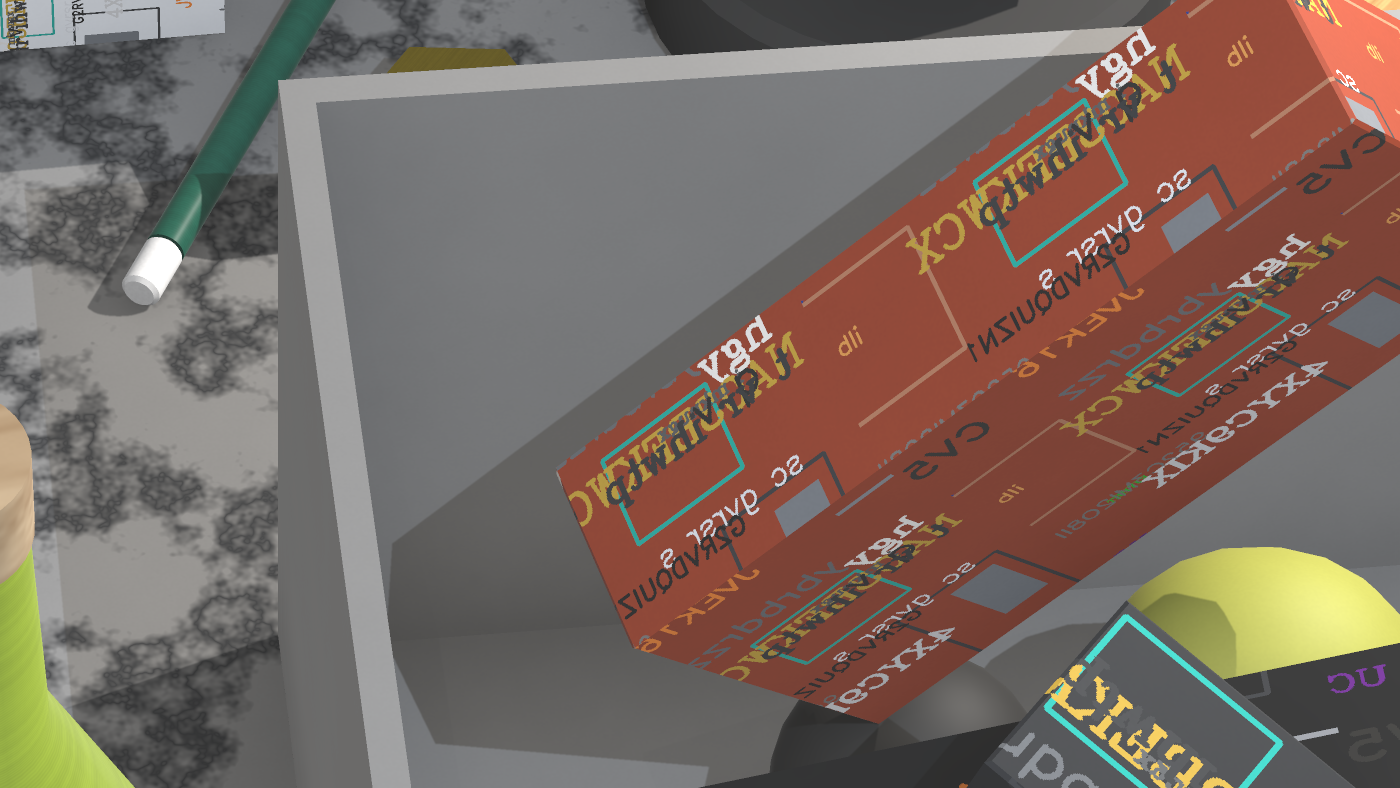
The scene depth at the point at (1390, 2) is 1.43 m.
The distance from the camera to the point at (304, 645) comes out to 1.20 m.
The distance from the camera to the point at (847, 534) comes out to 1.11 m.
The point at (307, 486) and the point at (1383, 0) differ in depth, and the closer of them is the point at (307, 486).
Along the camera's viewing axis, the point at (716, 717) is 1.27 m out.
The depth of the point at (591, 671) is 1.28 m.
